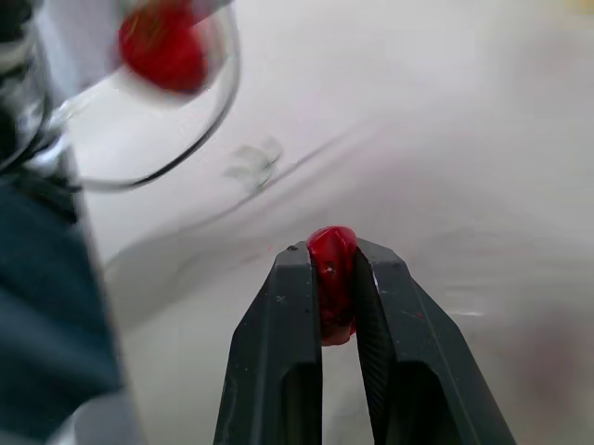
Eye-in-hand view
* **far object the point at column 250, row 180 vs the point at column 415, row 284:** The point at column 250, row 180.
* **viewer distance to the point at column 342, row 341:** 3.5 in.
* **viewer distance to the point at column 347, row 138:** 13.2 in.
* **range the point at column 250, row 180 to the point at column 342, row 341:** 10.5 in.
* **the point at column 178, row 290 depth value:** 11.3 in.
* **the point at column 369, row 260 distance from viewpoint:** 3.1 in.
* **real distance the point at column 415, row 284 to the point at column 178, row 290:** 9.8 in.
